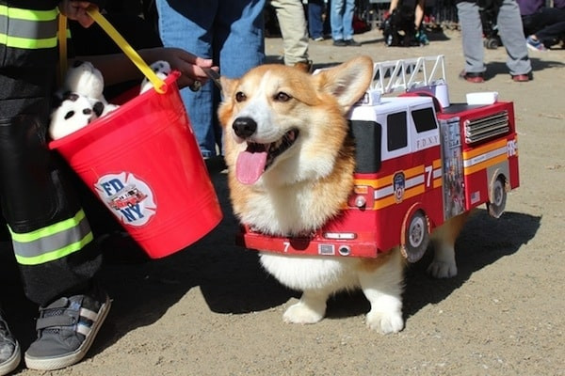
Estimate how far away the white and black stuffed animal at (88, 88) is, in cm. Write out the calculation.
Endpoints: (68, 67), (118, 107)
Physical size ~ 21.2 cm
Apparent size = sqrt((118 - 68)**2 + (107 - 67)**2) = 64 px
Focal length ~ 770 px
Depth = focal length * physical size / apparent size = 770 * 21.2 / 64 = 255.1 cm
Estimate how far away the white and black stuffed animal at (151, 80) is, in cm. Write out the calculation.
Endpoints: (159, 60), (159, 93)
Physical size ~ 11.4 cm
Apparent size = 93 - 60 = 33 px
Depth = focal length * physical size / apparent size = 770 * 11.4 / 33 = 266.0 cm
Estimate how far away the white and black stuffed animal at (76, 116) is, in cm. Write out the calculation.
Endpoints: (48, 133), (104, 104)
Physical size ~ 20.0 cm
Apparent size = sqrt((104 - 48)**2 + (133 - 104)**2) = 63 px
Depth = focal length * physical size / apparent size = 770 * 20.0 / 63 = 244.4 cm
